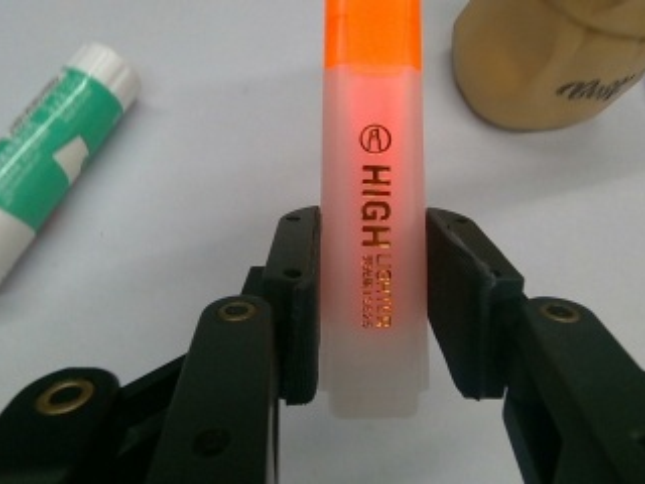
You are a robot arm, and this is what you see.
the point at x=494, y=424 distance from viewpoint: 15cm
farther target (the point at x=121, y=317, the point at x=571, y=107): the point at x=571, y=107
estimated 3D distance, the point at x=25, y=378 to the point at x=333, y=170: 12cm
